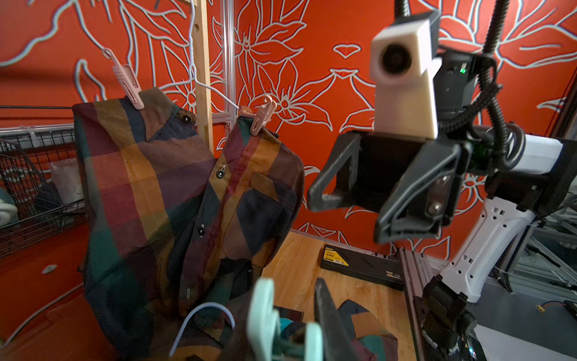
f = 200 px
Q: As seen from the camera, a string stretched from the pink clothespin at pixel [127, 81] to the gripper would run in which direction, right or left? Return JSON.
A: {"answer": "right"}
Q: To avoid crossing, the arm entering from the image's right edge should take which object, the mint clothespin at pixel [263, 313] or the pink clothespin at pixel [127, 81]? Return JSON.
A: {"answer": "the mint clothespin"}
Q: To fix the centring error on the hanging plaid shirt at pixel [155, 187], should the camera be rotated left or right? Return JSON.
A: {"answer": "left"}
